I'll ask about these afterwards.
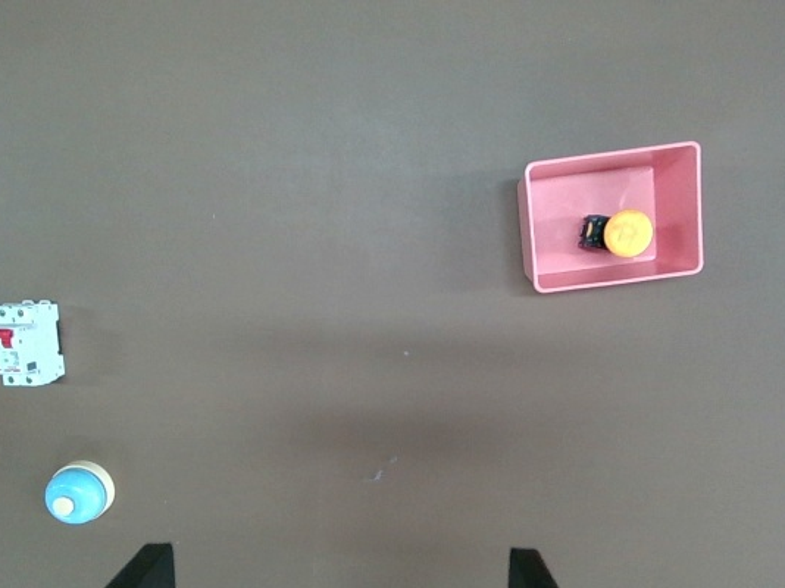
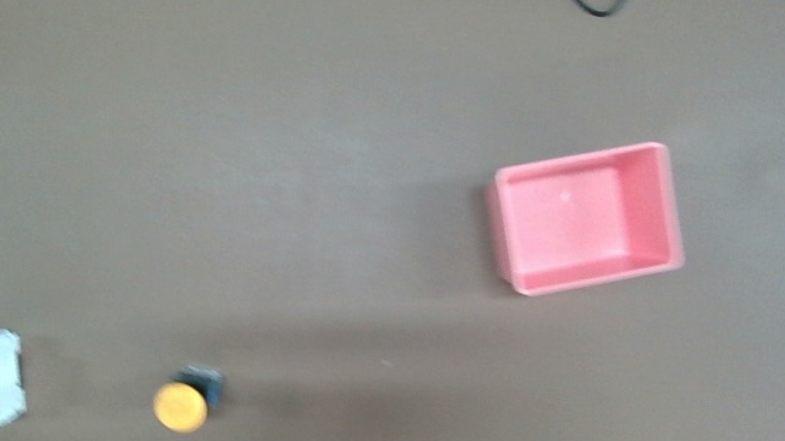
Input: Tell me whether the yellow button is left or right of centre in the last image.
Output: Left.
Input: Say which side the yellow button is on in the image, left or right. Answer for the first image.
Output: Right.
